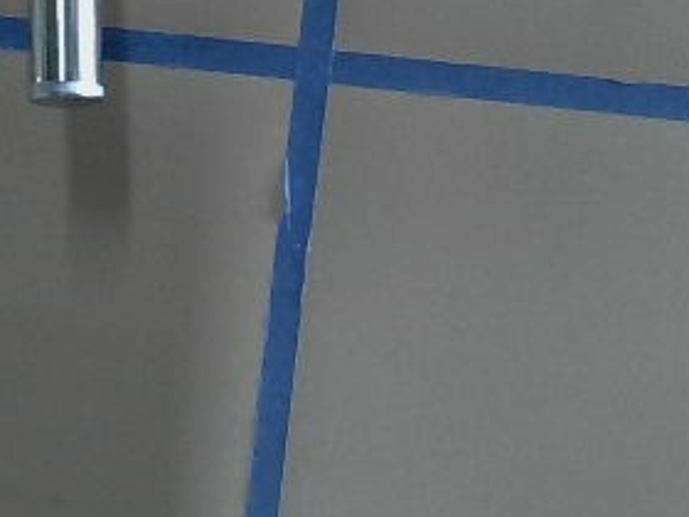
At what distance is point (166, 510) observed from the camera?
0.346 m

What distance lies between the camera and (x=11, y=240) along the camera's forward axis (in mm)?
337

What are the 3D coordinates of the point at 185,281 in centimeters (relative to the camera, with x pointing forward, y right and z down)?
(33.8, -4.7, 0.7)

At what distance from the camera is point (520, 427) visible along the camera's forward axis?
0.342 metres

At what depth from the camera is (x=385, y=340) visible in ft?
1.114

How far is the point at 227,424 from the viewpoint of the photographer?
0.343 meters

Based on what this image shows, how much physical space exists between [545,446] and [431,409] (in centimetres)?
3.5

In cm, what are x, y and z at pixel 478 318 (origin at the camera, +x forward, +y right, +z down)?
(33.8, 3.9, 1.7)

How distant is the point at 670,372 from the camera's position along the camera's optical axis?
0.339 meters

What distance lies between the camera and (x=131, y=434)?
34.4 centimetres

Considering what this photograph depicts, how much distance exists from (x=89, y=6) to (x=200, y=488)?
0.150 m

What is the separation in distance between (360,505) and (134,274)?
0.096m

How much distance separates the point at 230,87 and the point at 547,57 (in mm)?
93

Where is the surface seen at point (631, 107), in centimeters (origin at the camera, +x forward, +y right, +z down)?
(33.1, 8.2, -4.4)

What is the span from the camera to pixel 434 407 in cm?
34.1

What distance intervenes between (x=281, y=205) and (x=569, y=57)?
0.094m

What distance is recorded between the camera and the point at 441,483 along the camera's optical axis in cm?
34.4

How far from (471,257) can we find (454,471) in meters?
0.064
